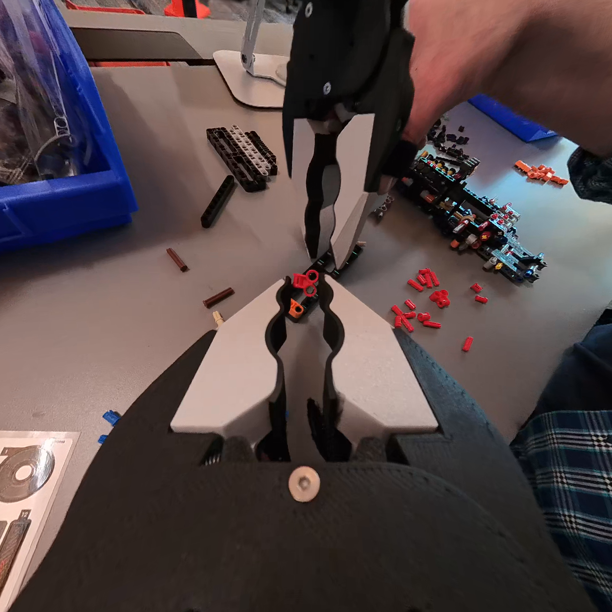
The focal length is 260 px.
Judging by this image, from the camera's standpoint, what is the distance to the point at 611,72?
14.7 centimetres

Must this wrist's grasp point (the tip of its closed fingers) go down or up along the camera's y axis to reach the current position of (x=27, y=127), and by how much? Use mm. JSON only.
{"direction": "up", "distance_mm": 90}

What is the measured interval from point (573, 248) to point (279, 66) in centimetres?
49.9

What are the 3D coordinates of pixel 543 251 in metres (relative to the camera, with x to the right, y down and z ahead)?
(0.296, -0.067, 0.319)

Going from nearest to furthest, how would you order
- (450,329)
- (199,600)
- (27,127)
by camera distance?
(199,600) < (27,127) < (450,329)

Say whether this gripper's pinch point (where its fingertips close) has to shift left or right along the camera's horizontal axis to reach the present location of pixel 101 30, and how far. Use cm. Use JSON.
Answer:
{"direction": "left", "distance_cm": 29.4}

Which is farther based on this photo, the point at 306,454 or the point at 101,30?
the point at 101,30

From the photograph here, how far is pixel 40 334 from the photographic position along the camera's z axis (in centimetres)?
16.1

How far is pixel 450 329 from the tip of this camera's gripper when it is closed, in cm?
15.5

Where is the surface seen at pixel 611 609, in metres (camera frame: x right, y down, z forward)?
(0.139, 0.139, 0.117)

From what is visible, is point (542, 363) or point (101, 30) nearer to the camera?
point (542, 363)

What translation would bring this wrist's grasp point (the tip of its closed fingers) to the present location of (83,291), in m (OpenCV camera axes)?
(-0.156, 0.005, 0.029)

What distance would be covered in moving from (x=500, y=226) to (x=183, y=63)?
48.0cm

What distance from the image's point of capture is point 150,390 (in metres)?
0.072

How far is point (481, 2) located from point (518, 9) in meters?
0.021

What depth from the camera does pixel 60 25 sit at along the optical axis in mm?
152

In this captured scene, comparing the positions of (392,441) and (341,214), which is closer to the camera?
(392,441)

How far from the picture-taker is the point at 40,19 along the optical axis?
15.7 centimetres

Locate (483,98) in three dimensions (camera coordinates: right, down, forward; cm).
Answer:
(35.3, -41.1, 50.9)

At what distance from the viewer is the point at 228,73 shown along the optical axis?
37.7 cm

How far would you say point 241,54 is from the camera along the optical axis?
368 millimetres

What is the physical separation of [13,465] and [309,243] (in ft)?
0.721

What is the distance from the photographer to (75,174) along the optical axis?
17.3cm

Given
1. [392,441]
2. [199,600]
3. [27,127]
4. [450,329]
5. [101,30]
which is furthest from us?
[101,30]

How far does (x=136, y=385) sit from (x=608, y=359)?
333mm

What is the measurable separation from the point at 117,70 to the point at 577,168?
0.505 meters

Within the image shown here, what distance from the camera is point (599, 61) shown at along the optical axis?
0.146m
